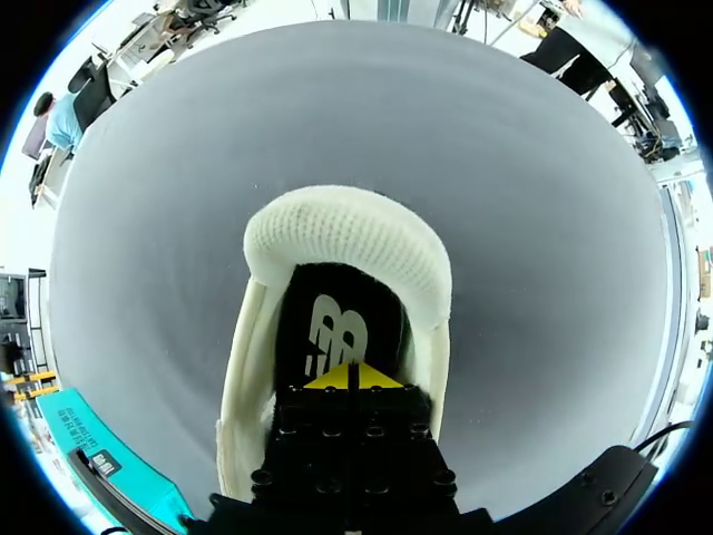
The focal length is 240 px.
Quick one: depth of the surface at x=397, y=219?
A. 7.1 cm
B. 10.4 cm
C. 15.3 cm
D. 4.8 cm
A.
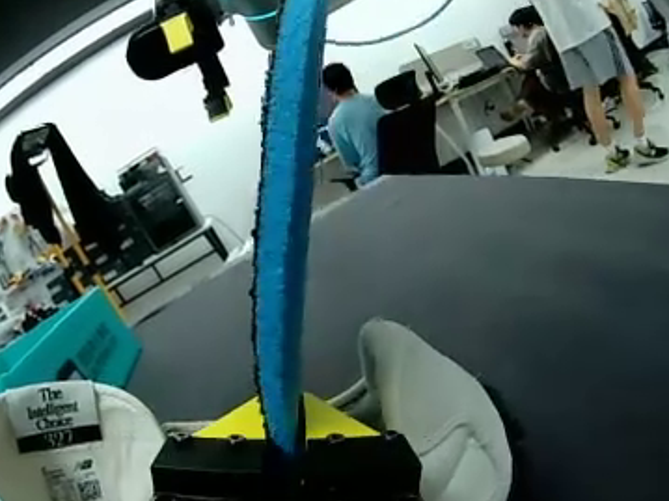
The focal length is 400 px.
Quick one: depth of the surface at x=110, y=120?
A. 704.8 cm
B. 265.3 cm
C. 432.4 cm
B.
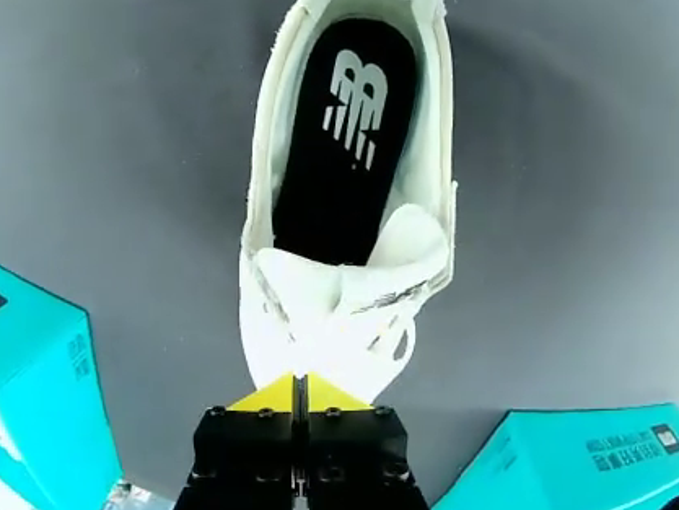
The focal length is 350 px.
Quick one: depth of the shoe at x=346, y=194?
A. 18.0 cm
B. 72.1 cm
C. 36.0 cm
A.
